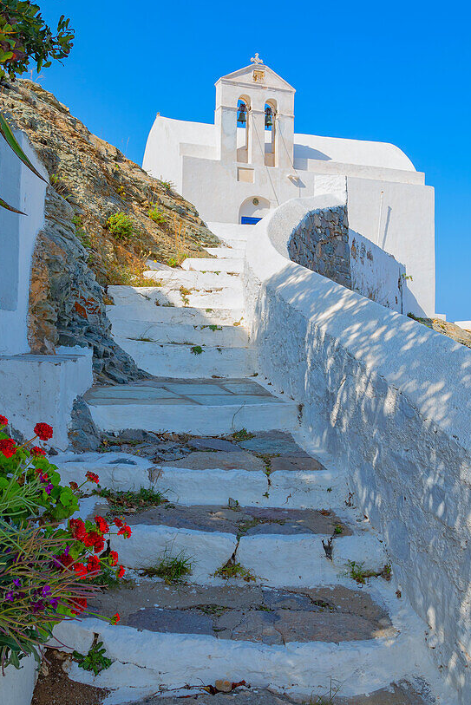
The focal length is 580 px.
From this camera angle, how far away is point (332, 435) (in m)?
3.52

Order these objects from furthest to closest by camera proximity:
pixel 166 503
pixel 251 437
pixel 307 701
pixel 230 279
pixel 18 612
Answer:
pixel 230 279, pixel 251 437, pixel 166 503, pixel 307 701, pixel 18 612

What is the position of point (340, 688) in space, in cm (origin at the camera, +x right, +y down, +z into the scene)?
(37, 119, 208)

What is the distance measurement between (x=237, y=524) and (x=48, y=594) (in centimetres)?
137

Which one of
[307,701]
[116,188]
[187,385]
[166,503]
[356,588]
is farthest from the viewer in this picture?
[116,188]

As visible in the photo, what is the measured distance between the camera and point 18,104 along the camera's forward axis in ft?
32.3

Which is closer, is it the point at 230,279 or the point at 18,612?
the point at 18,612

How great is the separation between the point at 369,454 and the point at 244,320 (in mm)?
3885

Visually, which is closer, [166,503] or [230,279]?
[166,503]

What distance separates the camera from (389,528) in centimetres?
266

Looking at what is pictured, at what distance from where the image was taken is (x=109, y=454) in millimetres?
3421

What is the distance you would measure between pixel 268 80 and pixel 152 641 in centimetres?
1882

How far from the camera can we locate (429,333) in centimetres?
270

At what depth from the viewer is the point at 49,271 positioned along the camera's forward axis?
4.67 metres

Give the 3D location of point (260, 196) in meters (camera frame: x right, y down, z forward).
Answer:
(0.81, -5.00, 18.63)

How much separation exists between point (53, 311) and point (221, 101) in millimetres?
15387

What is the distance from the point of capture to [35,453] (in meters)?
2.03

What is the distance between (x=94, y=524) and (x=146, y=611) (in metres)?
0.40

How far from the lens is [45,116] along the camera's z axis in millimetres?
10246

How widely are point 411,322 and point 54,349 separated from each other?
2848 mm

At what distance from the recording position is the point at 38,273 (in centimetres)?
457

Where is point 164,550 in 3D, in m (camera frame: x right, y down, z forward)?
(-0.32, 0.88, 2.63)

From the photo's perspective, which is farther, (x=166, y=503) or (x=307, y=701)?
(x=166, y=503)
